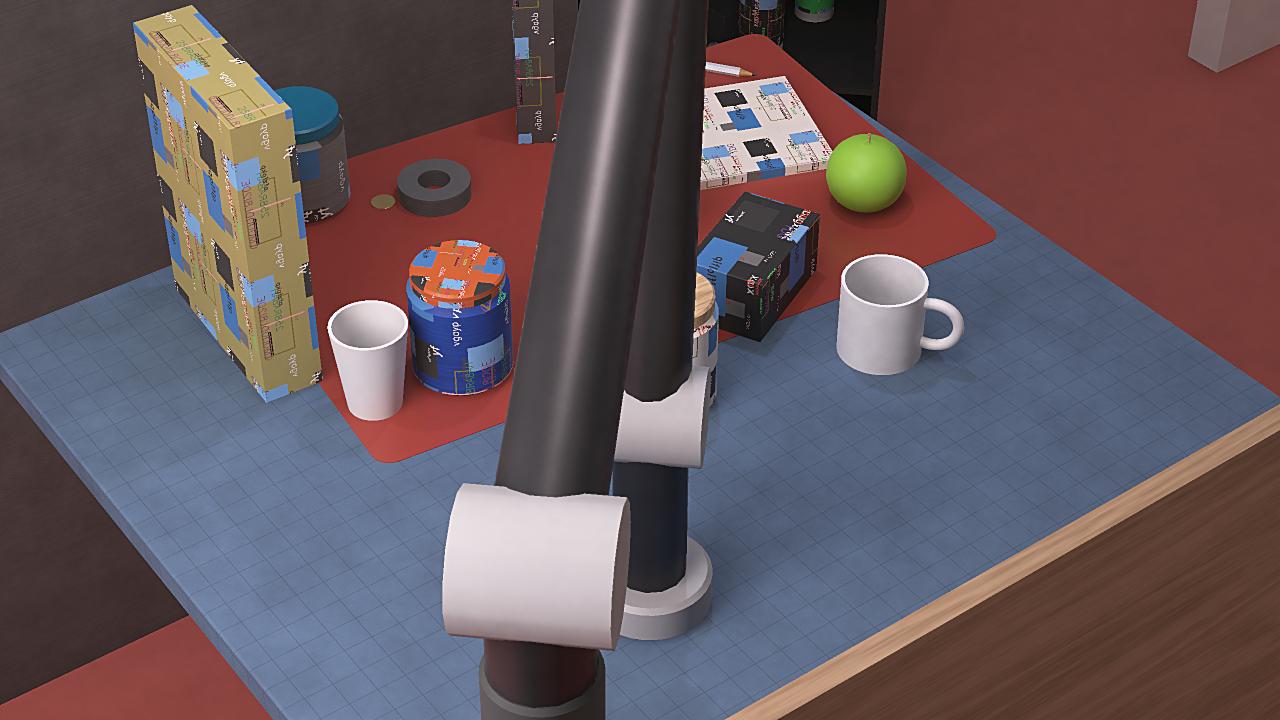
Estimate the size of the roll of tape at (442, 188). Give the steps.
Actual span ~ 7.0 cm
Endpoints: (398, 188), (470, 188)
Span in pixels = 470 - 398 = 72 px
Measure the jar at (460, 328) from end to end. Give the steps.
Actual span ~ 13.5 cm
Endpoints: (455, 240), (464, 395)
Span in pixels = sqrt((464 - 455)**2 + (395 - 240)**2) = 155 px
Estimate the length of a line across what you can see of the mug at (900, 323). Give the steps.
Actual span ~ 10.2 cm
Endpoints: (897, 372), (905, 259)
Span in pixels = sqrt((905 - 897)**2 + (372 - 259)**2) = 113 px
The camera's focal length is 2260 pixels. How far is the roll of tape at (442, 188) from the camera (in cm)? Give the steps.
Depth = focal length * actual span / span in pixels = 2260 * 7.0 / 72 = 219.7 cm
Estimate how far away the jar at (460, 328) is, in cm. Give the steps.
Depth = focal length * actual span / span in pixels = 2260 * 13.5 / 155 = 196.8 cm
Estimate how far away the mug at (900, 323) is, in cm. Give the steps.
Depth = focal length * actual span / span in pixels = 2260 * 10.2 / 113 = 204.0 cm
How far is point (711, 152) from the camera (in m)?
2.25
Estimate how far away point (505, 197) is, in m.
2.21
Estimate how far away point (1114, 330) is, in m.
2.06
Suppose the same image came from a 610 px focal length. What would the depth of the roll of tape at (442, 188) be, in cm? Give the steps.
Depth = focal length * actual span / span in pixels = 610 * 7.0 / 72 = 59.3 cm
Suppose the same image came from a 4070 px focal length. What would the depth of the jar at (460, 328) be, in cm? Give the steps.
Depth = focal length * actual span / span in pixels = 4070 * 13.5 / 155 = 354.5 cm
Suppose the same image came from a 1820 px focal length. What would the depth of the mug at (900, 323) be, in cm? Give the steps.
Depth = focal length * actual span / span in pixels = 1820 * 10.2 / 113 = 164.3 cm
